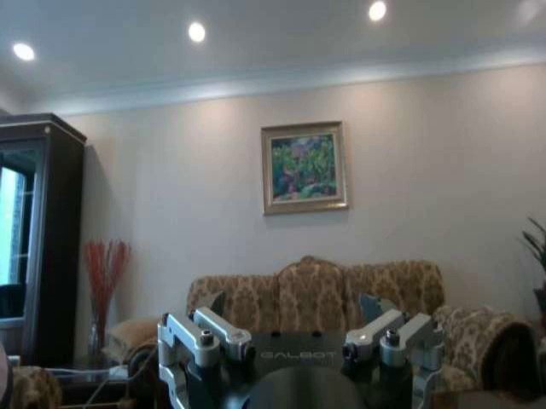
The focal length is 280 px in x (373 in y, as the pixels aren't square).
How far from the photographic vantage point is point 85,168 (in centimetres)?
284.8

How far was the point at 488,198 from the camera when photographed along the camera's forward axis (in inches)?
101.73

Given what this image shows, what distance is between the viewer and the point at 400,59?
2.79 m

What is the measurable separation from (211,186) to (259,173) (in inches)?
19.38

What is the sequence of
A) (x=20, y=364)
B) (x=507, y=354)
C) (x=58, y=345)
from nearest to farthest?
1. (x=507, y=354)
2. (x=20, y=364)
3. (x=58, y=345)

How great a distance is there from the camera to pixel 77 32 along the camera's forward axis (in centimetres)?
234.2

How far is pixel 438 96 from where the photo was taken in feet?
9.07

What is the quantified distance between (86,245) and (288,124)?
2.08m

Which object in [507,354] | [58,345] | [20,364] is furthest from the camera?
[58,345]

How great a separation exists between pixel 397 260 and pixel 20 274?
327.0 centimetres

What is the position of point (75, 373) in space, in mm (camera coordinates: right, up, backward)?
(-1363, -842, -1862)

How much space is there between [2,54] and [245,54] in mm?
2165

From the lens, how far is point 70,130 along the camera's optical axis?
2631 mm

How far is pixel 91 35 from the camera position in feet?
7.78

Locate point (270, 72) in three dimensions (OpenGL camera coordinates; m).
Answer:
(-0.051, 1.049, -2.837)

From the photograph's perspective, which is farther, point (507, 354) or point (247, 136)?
point (247, 136)

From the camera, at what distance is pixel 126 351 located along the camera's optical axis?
194.0cm

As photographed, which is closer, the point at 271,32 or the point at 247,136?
the point at 271,32

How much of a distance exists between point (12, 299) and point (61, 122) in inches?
47.55

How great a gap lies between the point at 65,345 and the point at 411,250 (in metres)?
3.22

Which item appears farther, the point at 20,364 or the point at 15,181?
the point at 15,181

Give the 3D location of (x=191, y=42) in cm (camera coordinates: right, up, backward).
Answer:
(-76.8, 114.0, -250.9)

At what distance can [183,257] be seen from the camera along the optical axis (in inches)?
104.25
